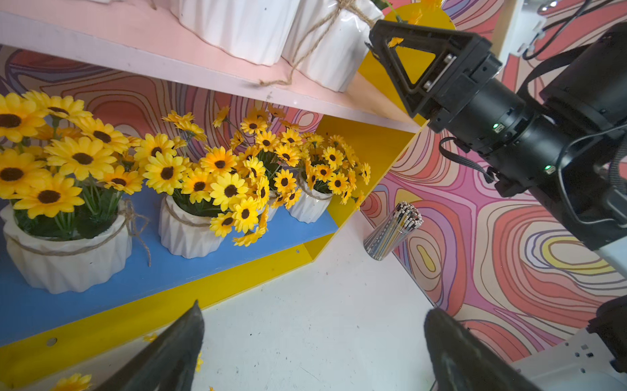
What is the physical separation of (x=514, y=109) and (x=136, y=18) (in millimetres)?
298

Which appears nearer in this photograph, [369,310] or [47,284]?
[47,284]

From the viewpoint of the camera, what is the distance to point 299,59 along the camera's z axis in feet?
0.711

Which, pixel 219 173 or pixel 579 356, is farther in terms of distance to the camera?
pixel 579 356

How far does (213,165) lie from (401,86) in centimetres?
20.7

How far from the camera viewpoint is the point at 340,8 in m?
0.201

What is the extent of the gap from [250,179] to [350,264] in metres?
0.471

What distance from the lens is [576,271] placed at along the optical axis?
54.7 centimetres

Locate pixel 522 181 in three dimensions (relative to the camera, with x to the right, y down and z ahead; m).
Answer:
(0.210, -0.014, 0.227)

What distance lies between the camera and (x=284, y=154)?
1.055 feet

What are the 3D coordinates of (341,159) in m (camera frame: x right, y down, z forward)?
(0.048, -0.058, 0.388)

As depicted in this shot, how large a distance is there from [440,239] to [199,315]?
2.679ft

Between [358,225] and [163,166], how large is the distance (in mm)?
680

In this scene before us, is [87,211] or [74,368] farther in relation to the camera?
[74,368]

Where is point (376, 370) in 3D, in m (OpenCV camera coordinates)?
(0.135, 0.354, 0.490)

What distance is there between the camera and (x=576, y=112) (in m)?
0.196

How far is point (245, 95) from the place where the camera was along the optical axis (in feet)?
0.526

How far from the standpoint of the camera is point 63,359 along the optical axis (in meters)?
0.292

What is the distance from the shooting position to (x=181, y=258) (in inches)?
12.30

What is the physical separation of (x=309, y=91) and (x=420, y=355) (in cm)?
65.0

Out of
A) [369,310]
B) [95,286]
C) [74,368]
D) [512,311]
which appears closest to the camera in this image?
[95,286]

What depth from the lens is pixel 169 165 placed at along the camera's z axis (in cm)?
21.5

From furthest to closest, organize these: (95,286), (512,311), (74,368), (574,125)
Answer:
1. (512,311)
2. (74,368)
3. (95,286)
4. (574,125)
